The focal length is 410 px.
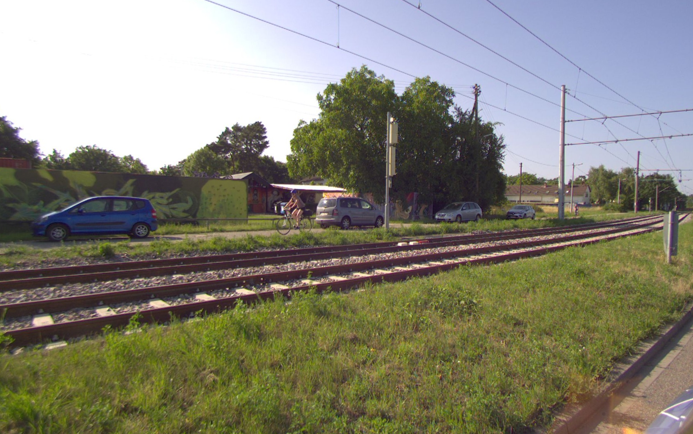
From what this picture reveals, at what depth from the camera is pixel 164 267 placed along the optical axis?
764 cm

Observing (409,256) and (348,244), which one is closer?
(409,256)

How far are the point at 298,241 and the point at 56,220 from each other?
26.2ft

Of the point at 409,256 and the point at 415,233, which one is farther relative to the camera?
the point at 415,233

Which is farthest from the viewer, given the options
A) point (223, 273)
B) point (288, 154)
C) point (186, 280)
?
point (288, 154)

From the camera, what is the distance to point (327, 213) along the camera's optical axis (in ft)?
66.7

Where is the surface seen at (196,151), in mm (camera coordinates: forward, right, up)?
(65107, -24089, 10052)

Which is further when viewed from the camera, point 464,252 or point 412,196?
point 412,196

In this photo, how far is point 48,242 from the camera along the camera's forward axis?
13.0 meters

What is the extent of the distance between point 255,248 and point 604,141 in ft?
91.4

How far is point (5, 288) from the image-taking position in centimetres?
616

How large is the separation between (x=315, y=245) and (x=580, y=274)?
7.66 metres

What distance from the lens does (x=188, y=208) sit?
83.5 ft

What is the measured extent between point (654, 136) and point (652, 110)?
64.8 inches

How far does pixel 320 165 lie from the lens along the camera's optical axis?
39.6 metres

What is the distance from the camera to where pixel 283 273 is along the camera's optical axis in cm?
732

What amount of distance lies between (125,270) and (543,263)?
27.4 feet

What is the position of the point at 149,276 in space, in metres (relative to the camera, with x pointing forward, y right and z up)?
(7.47, -3.62, -1.05)

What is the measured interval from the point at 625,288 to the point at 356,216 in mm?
15189

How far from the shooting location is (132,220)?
14518mm

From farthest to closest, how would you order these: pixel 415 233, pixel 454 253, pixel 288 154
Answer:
pixel 288 154 > pixel 415 233 > pixel 454 253

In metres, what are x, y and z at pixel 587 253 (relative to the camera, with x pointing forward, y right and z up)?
(8.93, 5.32, -0.78)

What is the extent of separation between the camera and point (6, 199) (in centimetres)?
1992
